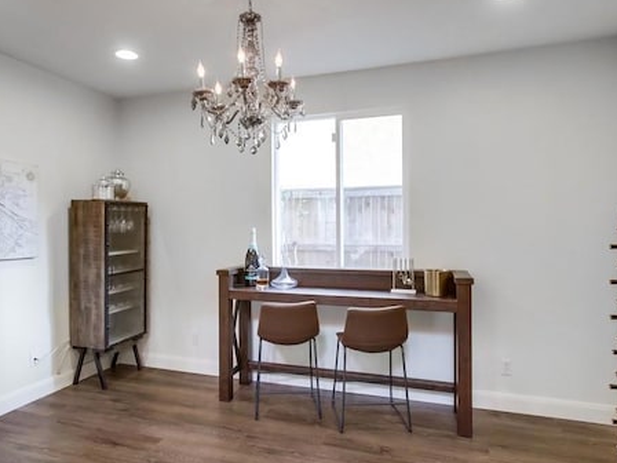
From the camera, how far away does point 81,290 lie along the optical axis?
371 centimetres

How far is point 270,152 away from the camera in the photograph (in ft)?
13.1

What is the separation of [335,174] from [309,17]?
143 cm

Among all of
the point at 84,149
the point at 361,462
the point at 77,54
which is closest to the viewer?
the point at 361,462

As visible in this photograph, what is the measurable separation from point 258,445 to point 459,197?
92.3 inches

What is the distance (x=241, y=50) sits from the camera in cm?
218

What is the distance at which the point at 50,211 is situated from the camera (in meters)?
3.58

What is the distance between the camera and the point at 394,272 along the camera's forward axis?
3.56 meters

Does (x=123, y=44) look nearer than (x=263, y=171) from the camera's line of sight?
Yes

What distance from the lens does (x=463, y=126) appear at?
3555mm

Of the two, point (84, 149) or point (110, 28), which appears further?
point (84, 149)

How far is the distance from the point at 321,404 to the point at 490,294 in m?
1.57

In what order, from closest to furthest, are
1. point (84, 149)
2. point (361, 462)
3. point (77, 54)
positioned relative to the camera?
point (361, 462)
point (77, 54)
point (84, 149)

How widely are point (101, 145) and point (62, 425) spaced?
2.53m

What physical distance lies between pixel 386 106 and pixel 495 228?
50.6 inches

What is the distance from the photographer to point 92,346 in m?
3.66

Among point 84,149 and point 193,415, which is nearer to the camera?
point 193,415

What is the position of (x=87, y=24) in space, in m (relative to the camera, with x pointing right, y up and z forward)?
(-1.42, 1.33, 2.71)

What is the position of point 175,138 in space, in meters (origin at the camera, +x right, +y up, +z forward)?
(-1.30, 0.91, 4.21)

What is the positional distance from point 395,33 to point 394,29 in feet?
0.22

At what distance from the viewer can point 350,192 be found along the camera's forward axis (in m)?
3.85

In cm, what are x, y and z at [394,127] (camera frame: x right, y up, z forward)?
(70, 86, 374)

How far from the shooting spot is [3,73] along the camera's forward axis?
3.17m
